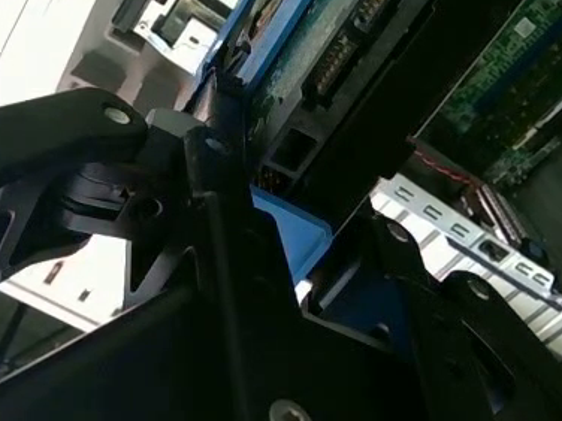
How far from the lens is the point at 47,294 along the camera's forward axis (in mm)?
619

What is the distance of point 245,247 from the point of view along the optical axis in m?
0.092

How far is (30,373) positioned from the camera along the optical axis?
0.065 meters

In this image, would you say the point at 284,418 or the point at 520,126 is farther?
the point at 520,126

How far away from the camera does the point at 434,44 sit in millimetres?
118

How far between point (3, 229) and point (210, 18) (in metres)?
0.222

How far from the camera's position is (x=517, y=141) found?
16.82 inches

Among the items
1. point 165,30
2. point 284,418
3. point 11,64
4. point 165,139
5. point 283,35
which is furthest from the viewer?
point 11,64

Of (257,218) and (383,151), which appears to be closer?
(257,218)

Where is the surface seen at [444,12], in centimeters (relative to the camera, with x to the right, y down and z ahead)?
(3.2, -3.9, 11.5)

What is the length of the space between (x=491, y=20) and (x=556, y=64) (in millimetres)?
358

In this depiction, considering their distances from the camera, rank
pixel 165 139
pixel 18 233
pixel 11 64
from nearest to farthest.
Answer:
pixel 18 233 < pixel 165 139 < pixel 11 64

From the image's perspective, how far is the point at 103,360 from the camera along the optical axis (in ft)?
0.232

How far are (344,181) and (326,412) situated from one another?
0.068m

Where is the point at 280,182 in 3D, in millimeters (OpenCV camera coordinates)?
(0, -6, 134)

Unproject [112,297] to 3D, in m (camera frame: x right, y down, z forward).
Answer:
(-0.178, 0.092, 0.625)

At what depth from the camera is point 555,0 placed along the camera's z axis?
43.9 centimetres

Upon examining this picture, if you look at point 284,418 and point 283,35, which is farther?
point 283,35

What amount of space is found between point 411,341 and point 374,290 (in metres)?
0.021

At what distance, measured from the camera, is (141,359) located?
73mm

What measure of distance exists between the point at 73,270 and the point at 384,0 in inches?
21.53

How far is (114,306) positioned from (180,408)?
0.591 meters

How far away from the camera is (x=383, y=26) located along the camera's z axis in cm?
11.9
